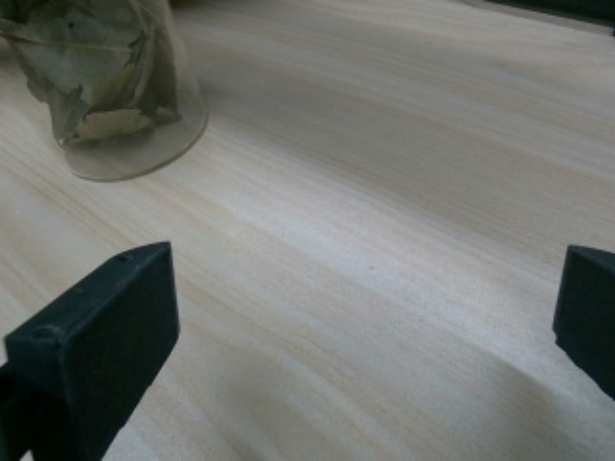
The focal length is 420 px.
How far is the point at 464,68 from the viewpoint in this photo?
19.0 centimetres

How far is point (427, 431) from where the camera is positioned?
3.86 inches

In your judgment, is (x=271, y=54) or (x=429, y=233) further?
(x=271, y=54)

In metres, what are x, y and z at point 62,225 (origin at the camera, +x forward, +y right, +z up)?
(0.157, -0.089, 0.002)

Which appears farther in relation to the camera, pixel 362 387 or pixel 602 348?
pixel 362 387

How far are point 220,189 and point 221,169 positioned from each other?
1.1 centimetres

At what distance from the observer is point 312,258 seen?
13.4 centimetres

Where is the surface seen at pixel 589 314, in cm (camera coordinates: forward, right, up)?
(7.8, 5.5, -1.6)

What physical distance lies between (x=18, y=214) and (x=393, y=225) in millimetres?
140

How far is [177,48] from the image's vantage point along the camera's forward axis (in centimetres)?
16.0

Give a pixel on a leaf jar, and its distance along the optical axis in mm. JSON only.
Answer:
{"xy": [93, 77], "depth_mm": 144}

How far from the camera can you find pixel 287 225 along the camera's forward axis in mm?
143

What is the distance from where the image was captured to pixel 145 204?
6.23 inches

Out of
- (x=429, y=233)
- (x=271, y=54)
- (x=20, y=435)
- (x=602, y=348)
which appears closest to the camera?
(x=20, y=435)

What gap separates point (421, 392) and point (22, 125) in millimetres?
209

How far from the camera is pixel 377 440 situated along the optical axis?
0.098 metres

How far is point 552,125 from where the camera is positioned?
0.521ft

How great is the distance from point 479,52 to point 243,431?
19.1 centimetres
